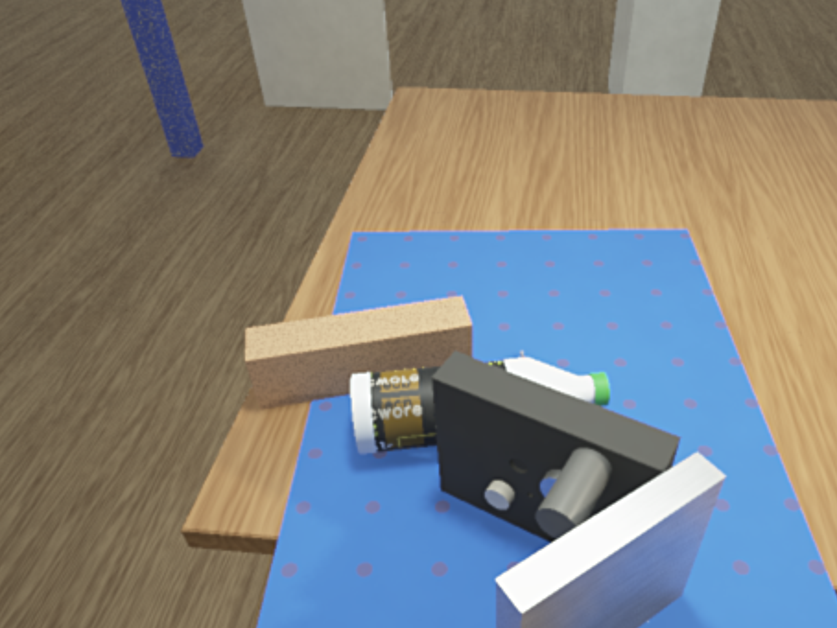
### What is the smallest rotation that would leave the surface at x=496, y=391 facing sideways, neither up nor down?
89°

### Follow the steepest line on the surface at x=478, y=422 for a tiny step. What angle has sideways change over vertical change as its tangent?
0°

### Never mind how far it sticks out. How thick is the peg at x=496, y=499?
0.8 inches

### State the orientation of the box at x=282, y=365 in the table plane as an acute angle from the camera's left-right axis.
9°

